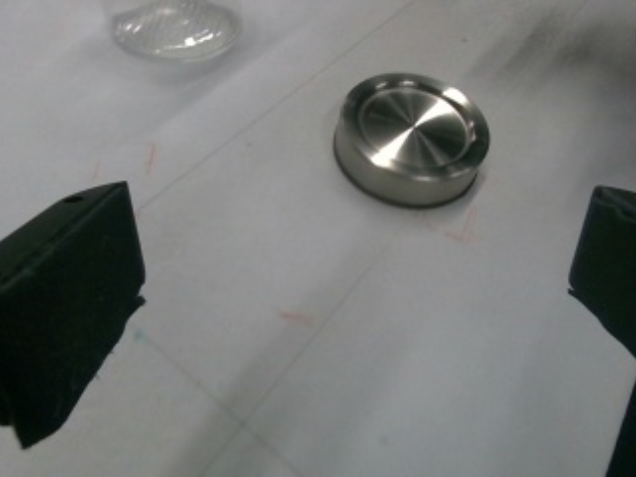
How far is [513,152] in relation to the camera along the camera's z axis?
0.224 metres

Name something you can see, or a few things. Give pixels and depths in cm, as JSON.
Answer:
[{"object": "lid", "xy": [412, 138], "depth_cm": 19.8}]

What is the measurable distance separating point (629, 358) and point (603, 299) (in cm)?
12.4

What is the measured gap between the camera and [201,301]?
16.5 centimetres

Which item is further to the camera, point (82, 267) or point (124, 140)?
point (124, 140)

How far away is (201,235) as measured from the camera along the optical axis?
18.1 centimetres

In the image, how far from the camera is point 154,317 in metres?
0.161

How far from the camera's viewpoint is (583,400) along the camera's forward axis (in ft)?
0.514

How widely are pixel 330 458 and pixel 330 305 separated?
0.178 ft

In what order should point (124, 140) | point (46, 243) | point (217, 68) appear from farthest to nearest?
1. point (217, 68)
2. point (124, 140)
3. point (46, 243)

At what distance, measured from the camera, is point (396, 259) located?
18.3 centimetres

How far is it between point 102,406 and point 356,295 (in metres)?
0.097

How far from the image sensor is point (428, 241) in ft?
0.620

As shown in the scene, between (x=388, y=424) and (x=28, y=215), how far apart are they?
16.4cm

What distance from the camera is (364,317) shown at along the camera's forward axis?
0.550ft

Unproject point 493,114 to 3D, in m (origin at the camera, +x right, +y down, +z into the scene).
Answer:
(0.099, -0.070, 0.239)

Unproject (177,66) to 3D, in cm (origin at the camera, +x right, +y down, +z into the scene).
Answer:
(-7.6, -9.4, 23.7)
